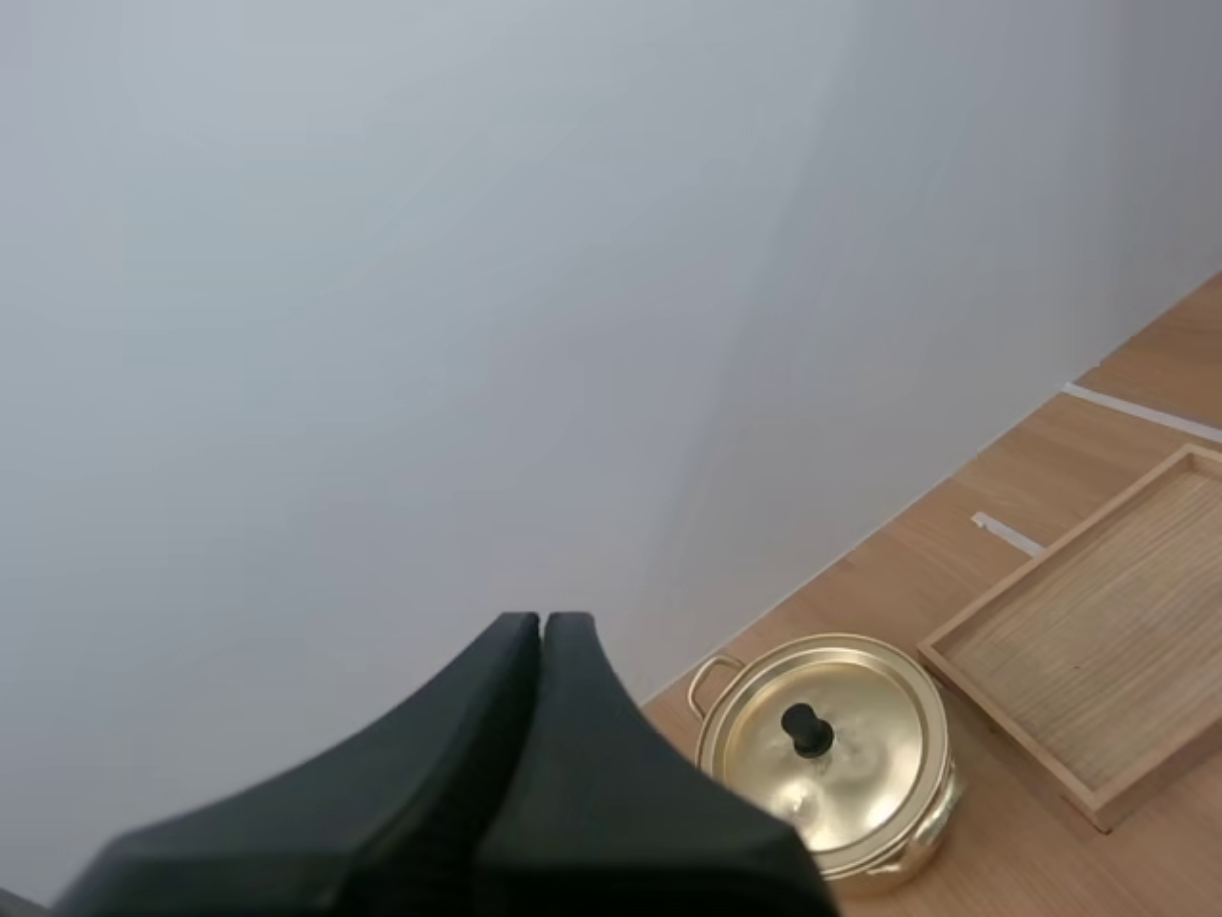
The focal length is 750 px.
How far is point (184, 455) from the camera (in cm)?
47.5
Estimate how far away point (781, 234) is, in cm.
54.9
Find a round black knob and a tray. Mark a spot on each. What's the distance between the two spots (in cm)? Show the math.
Round black knob: pixel (812, 734), depth ≈ 47.1 cm
Tray: pixel (1089, 654), depth ≈ 49.3 cm
Gap in the image plane ≈ 19.7 cm
Depth gap = 49.3 - 47.1 = 2.2 cm
Total distance = sqrt(gap in the image plane^2 + depth gap^2) = sqrt(19.7^2 + 2.2^2) = 19.8 cm
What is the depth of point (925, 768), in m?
0.437
